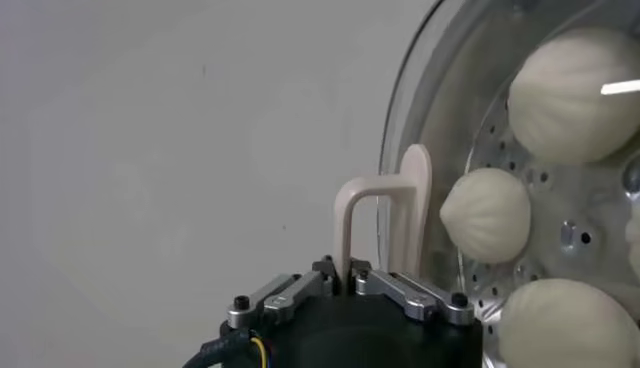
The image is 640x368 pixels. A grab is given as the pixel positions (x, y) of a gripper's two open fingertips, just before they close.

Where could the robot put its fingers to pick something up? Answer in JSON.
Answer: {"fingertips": [[482, 163], [491, 271]]}

